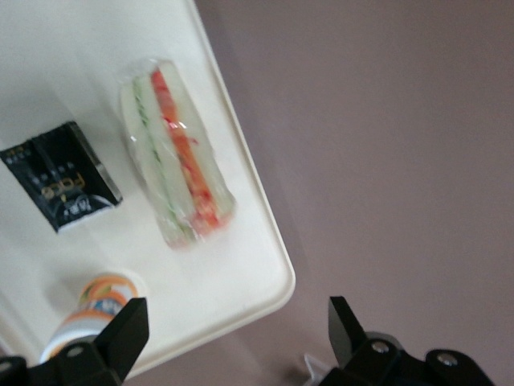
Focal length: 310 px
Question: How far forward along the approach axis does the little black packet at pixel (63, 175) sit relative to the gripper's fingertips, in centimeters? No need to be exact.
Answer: 9 centimeters

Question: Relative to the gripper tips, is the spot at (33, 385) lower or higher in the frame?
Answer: lower

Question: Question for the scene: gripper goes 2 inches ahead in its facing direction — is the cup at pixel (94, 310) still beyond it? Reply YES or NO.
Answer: YES

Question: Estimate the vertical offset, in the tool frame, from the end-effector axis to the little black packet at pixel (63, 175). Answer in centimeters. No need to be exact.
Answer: 6 centimeters up

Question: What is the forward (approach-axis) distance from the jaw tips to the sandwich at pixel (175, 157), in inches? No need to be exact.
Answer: 3 inches

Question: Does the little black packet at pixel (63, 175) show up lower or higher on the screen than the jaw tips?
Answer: higher

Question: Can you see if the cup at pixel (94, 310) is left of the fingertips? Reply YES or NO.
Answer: YES

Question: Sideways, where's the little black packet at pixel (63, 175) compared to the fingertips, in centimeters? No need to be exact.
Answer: 14 centimeters left

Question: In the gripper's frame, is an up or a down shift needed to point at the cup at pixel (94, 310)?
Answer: down

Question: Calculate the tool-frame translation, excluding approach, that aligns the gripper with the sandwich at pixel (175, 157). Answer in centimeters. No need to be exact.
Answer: 5 centimeters left, then 7 centimeters up

